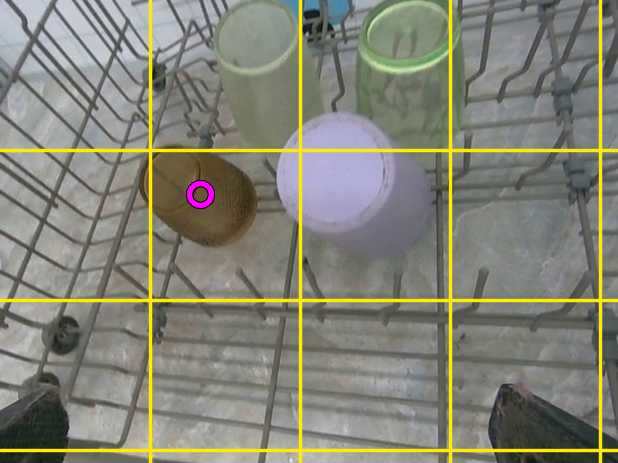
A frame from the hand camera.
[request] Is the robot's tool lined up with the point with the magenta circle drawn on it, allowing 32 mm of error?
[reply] No
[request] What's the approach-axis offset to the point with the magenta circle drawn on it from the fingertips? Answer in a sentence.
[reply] The gripper's remaining advance to be level with the point with the magenta circle drawn on it is 217 mm.
